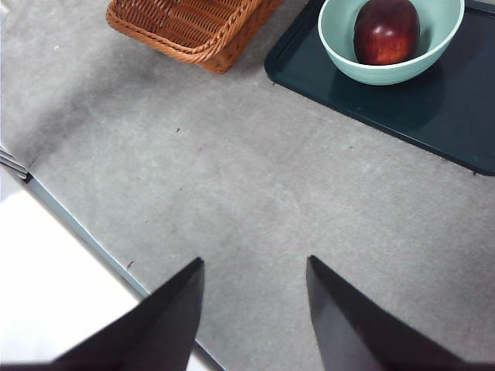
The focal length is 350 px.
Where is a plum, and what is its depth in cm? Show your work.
Pixel: (385, 28)
Endpoints: (354, 32), (418, 32)
Size in pixels = 418 - 354 = 64 px
Real size: about 5.4 cm
Distance = focal length * real size / size in pixels = 350 * 5.4 / 64 = 29.5 cm
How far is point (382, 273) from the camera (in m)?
0.283
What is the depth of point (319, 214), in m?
0.317
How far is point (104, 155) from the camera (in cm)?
42.2
